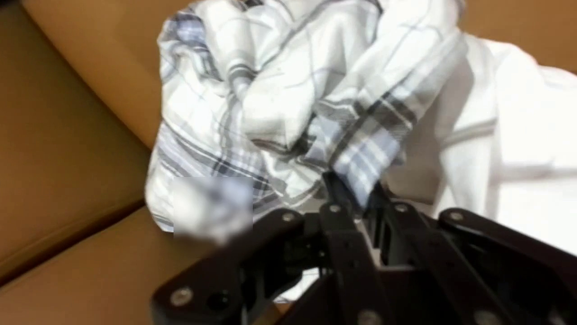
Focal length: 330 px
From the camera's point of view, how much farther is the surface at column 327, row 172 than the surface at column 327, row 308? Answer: Around 0.08 m
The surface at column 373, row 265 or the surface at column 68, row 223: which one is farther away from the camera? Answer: The surface at column 68, row 223
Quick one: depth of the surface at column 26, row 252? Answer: Around 0.36 m
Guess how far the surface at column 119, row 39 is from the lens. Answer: Around 0.44 m
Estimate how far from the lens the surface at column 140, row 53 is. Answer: Around 0.44 m
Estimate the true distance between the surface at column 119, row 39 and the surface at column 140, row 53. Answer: Around 0.04 m
